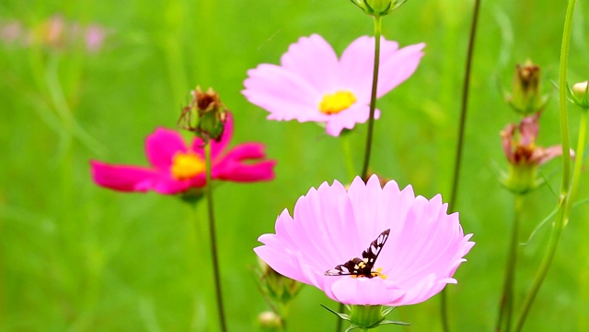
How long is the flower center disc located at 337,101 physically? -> 0.5 inches.
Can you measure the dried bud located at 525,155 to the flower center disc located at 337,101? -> Estimated: 2.7 inches.
